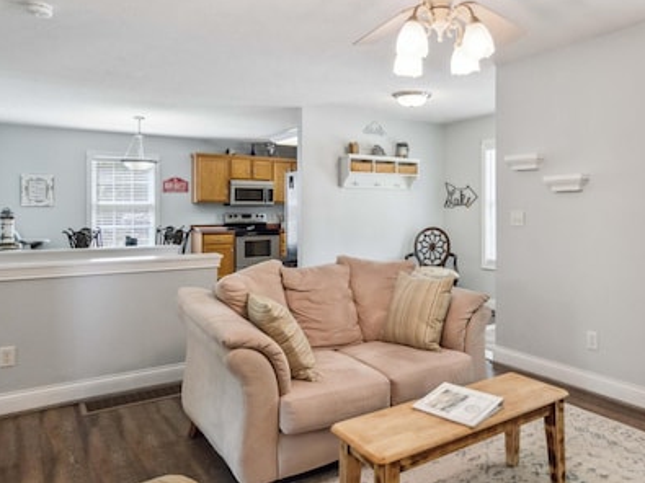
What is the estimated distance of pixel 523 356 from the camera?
3813mm

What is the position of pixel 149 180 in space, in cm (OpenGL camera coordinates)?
(-269, 97, -839)

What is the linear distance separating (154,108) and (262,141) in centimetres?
288

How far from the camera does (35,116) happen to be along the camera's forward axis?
6.91m

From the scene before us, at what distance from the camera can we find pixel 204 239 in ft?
25.4

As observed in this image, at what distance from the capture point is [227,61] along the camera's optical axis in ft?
13.5

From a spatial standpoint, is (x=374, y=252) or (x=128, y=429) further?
(x=374, y=252)

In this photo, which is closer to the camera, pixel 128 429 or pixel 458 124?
pixel 128 429

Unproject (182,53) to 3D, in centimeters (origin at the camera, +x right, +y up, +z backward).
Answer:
(-104, 143, -396)

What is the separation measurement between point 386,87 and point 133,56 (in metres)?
2.18

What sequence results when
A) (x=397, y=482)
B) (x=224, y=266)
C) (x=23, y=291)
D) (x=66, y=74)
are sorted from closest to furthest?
(x=397, y=482)
(x=23, y=291)
(x=66, y=74)
(x=224, y=266)

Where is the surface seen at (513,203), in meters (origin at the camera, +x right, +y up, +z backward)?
(1.55, 0.31, -3.90)

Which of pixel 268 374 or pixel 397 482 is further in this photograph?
pixel 268 374

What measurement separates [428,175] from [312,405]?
4.84 m

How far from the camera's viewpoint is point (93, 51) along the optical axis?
13.1ft

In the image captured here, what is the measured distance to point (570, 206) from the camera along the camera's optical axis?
11.3ft

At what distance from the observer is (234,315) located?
2543mm

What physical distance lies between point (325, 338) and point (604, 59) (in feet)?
8.60

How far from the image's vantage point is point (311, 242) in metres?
5.72

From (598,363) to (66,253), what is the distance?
15.2 feet

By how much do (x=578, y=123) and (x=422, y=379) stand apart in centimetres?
216

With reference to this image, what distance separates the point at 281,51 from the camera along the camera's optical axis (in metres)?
3.79

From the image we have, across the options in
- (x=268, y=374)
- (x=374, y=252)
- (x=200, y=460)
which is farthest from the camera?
(x=374, y=252)
